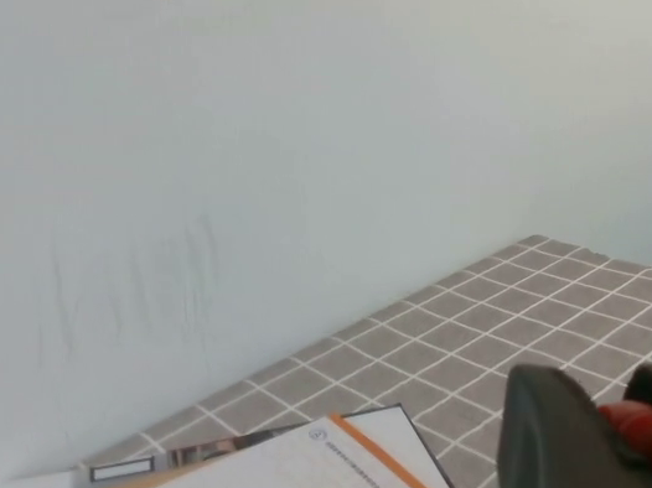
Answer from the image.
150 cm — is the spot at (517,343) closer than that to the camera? yes
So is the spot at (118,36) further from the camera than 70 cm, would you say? no
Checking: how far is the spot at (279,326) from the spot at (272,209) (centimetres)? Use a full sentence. Measured in 3D, the distance from the spot at (279,326) to the spot at (272,209) is 10.3 cm.
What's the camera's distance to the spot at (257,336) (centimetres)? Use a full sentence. The spot at (257,336) is at a depth of 61.1 cm.
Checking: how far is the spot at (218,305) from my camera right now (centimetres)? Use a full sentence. Measured from the camera, the spot at (218,305) is 57.7 cm away.
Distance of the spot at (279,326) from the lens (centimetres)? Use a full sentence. The spot at (279,326) is at a depth of 62.6 cm.
